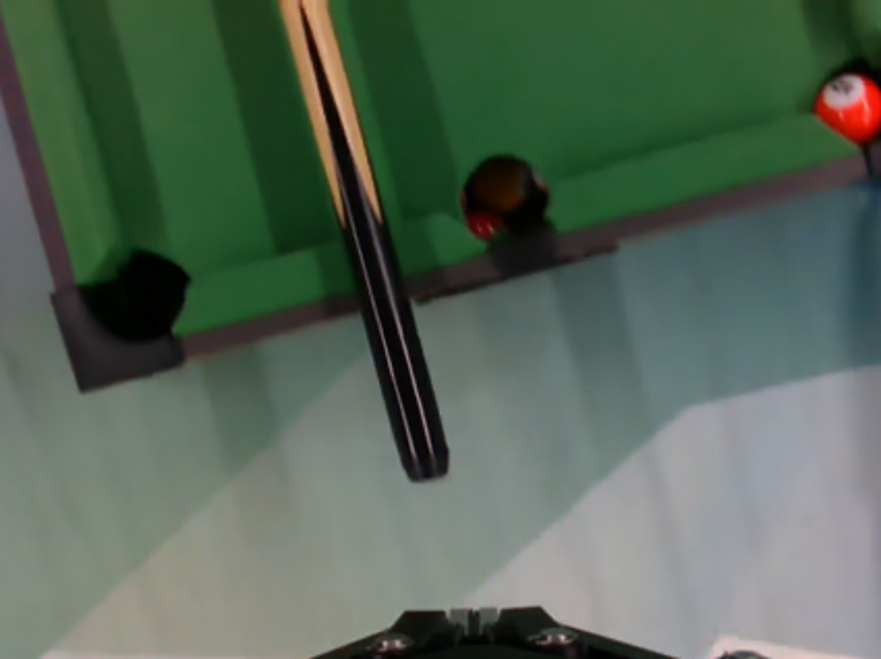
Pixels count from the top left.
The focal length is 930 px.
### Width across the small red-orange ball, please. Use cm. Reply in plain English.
2.8 centimetres

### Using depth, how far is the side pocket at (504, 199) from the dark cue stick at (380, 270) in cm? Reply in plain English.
About 8.7 centimetres.

